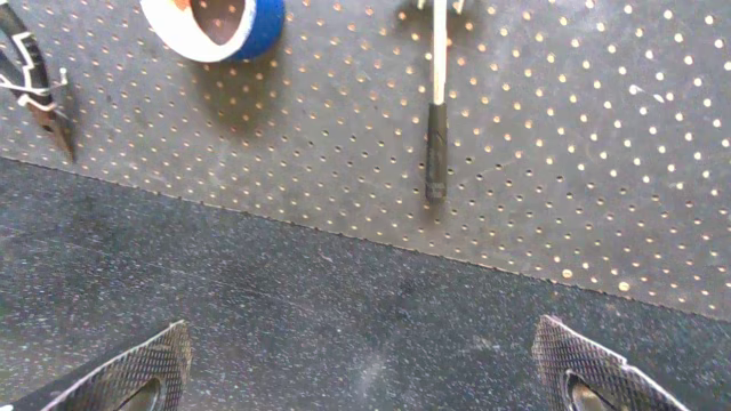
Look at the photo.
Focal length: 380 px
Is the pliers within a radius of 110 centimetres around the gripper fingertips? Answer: yes
